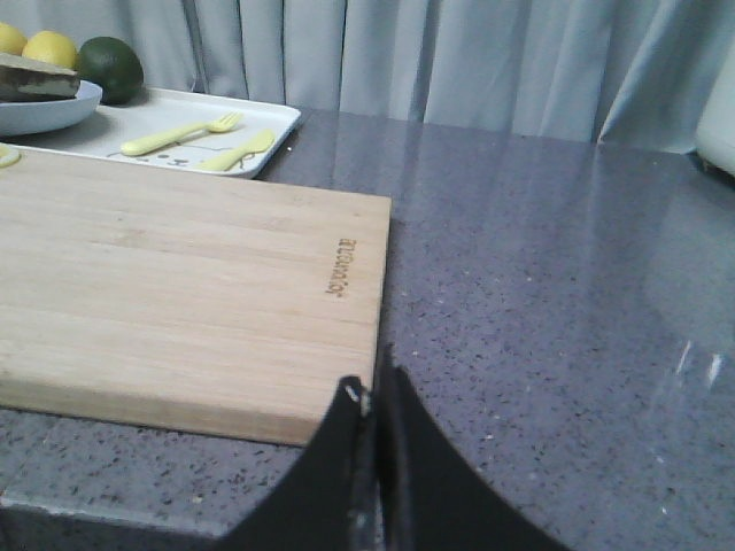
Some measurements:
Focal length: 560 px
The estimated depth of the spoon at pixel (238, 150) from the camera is 0.517 m.
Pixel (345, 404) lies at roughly 0.098 m from the camera.
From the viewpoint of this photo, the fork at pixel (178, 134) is 0.523 m away.
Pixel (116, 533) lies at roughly 0.182 m from the camera.
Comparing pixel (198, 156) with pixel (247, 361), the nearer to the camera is pixel (247, 361).
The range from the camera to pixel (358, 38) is 0.708 m.
